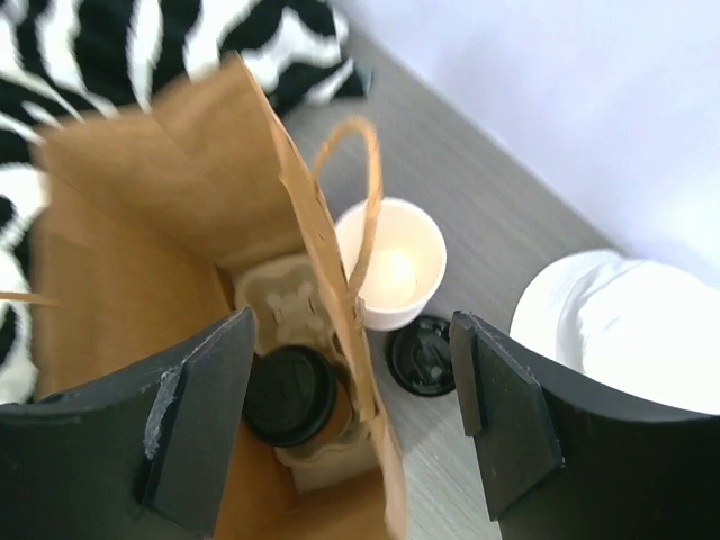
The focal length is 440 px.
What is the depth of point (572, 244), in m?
0.53
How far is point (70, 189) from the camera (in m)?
0.25
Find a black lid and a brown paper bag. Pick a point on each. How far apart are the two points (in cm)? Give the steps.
Black lid: at (290, 396), depth ~ 37.3 cm
Brown paper bag: at (176, 197), depth ~ 32.7 cm
Offset in the image plane ~ 17.9 cm
Depth offset = 37.3 - 32.7 = 4.6 cm
Total distance = sqrt(offset in the image plane**2 + depth offset**2) = sqrt(17.9**2 + 4.6**2) = 18.5 cm
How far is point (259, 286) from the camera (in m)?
0.52
